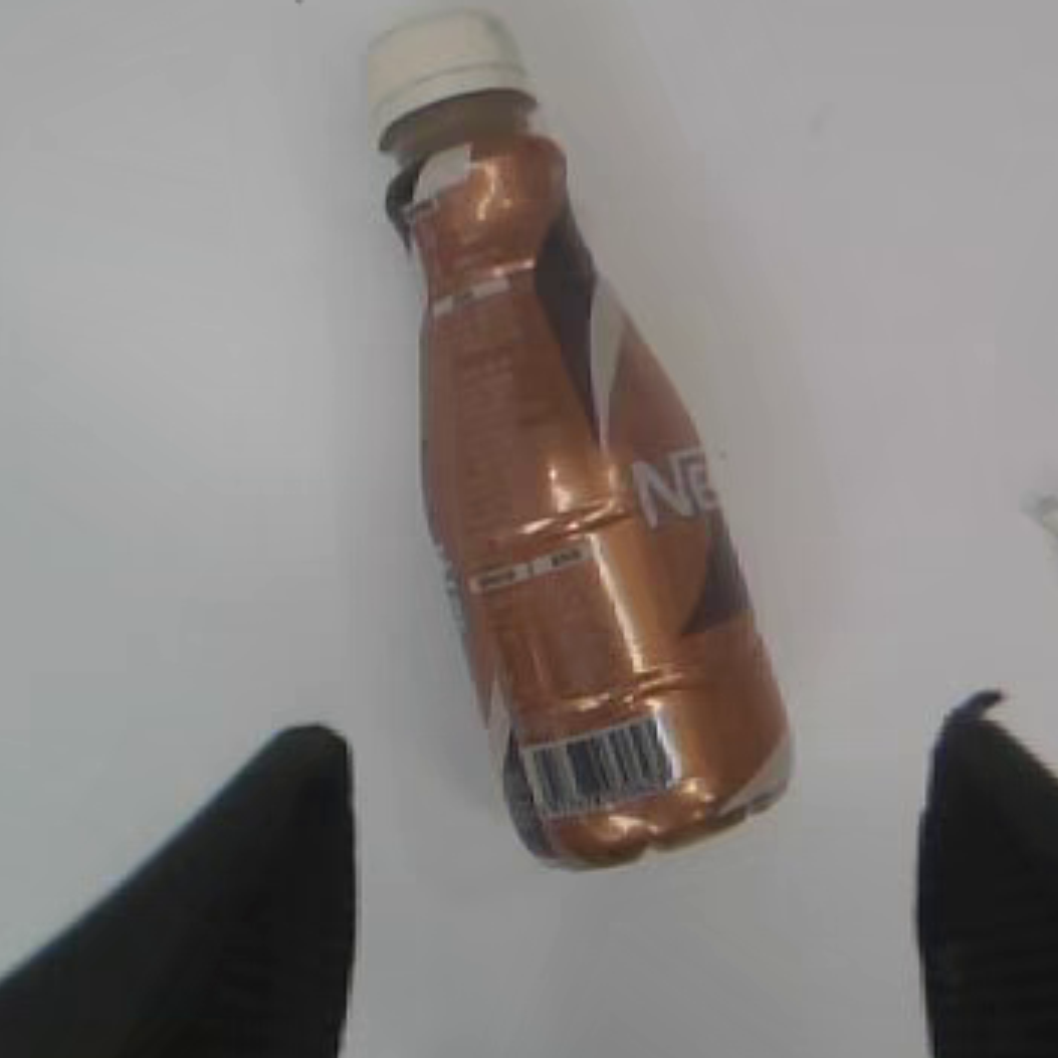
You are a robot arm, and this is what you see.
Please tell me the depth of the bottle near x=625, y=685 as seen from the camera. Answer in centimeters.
The camera is 26.7 centimeters from the bottle near x=625, y=685.
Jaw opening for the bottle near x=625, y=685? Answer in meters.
Close to 0.050 meters.
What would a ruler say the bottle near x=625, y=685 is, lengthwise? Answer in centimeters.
16.2 centimeters.
